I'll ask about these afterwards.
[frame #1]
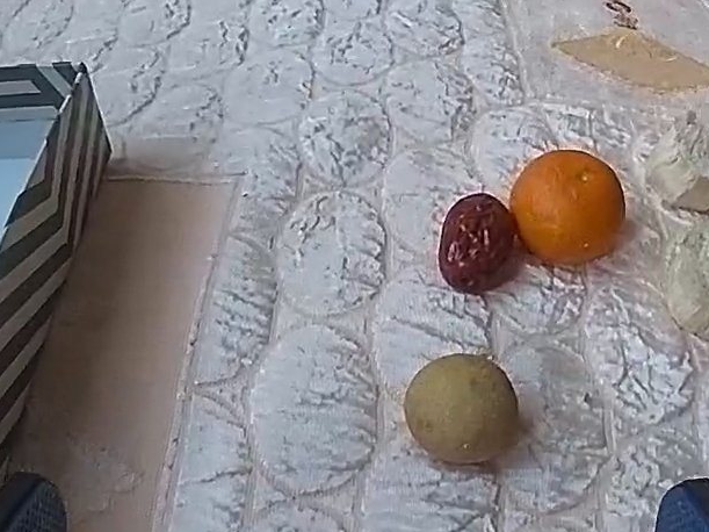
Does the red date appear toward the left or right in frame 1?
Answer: right
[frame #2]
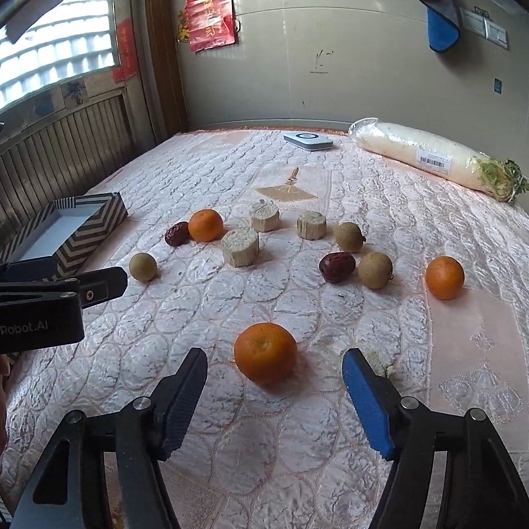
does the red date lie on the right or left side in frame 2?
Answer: left
